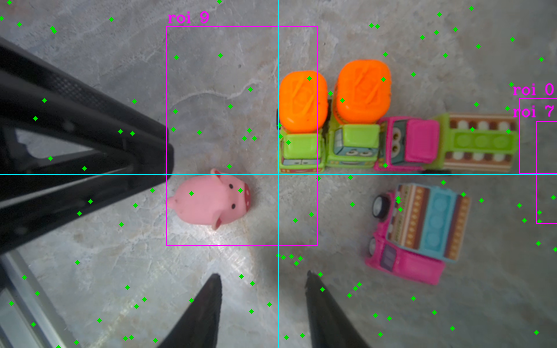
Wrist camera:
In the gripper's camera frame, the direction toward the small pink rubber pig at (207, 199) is up.
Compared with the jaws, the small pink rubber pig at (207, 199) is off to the left.
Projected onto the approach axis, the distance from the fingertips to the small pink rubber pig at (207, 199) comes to 3.5 centimetres.
